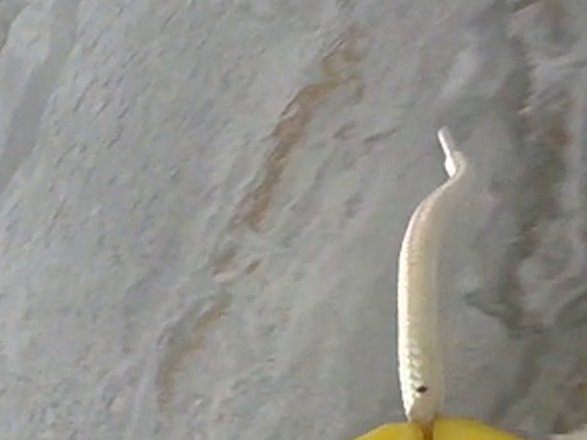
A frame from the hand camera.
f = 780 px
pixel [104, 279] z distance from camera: 24.7cm
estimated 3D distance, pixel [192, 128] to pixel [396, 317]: 9.4cm
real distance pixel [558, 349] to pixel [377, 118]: 8.5cm
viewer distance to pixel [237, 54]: 25.8cm
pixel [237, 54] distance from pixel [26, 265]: 9.3cm
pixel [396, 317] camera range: 20.7cm
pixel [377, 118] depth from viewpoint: 22.9cm
